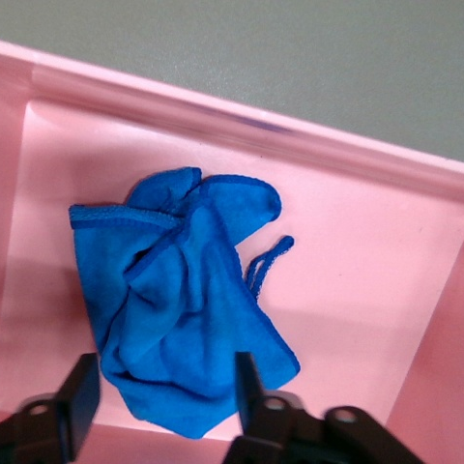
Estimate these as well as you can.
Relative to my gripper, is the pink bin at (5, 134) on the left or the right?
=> left
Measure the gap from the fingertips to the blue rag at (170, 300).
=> 5.5 centimeters
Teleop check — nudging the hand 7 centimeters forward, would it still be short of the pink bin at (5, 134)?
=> no
